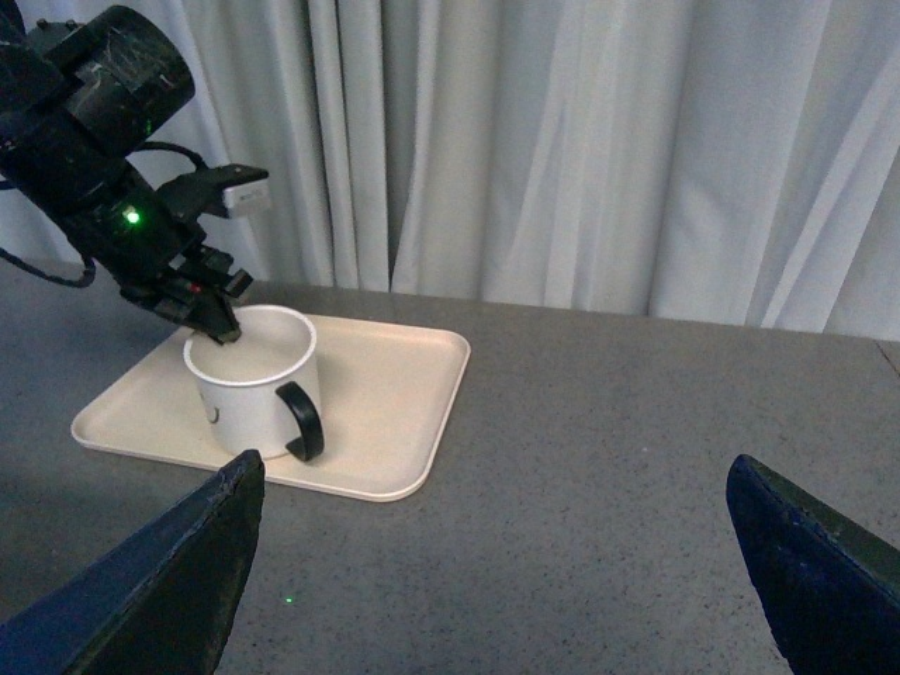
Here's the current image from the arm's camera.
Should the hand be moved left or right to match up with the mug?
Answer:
Left
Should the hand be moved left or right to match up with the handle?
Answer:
Left
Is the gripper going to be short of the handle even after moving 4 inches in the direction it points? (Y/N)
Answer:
Y
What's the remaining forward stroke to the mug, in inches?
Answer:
Approx. 12.7 inches
